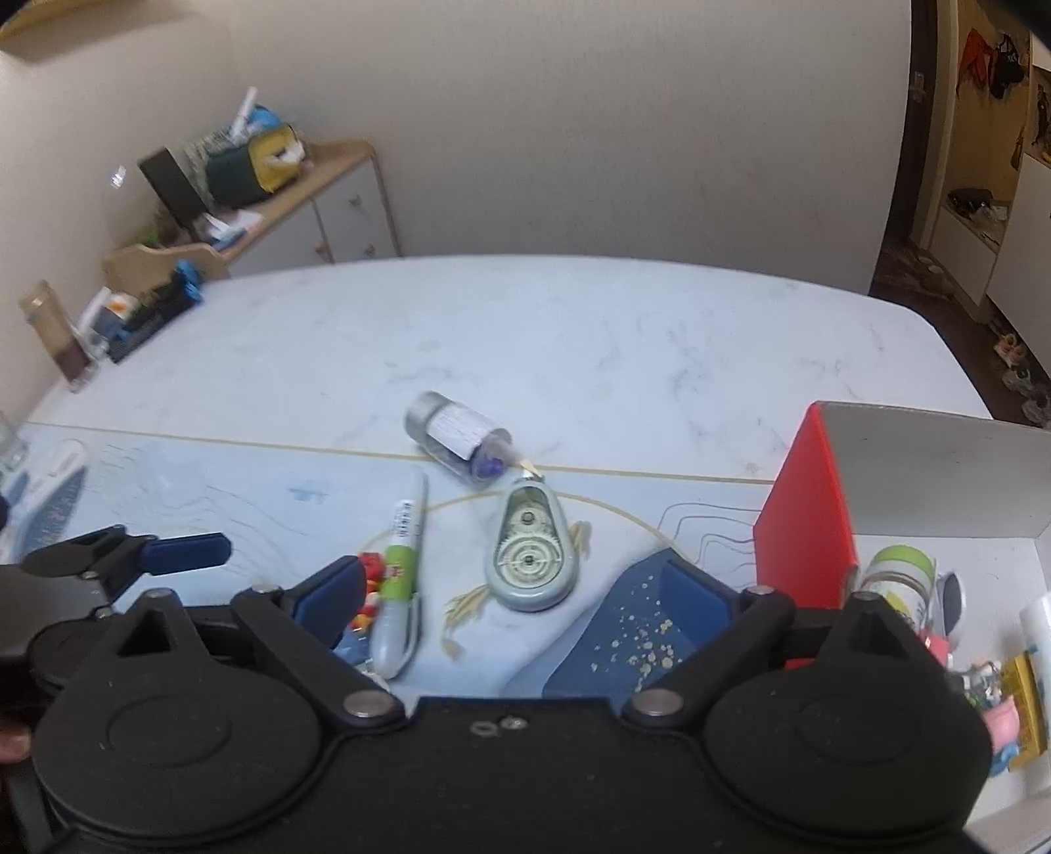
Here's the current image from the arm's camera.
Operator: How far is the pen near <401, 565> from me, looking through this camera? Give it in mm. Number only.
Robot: 269
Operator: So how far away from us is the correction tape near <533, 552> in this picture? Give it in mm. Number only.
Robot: 270
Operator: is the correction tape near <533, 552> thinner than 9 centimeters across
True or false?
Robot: true
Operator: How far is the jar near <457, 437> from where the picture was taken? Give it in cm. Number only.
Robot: 30.3
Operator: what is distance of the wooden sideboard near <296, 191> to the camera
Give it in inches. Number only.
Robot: 32.8
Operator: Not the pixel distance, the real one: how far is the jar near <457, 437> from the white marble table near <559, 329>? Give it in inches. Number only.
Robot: 7.0
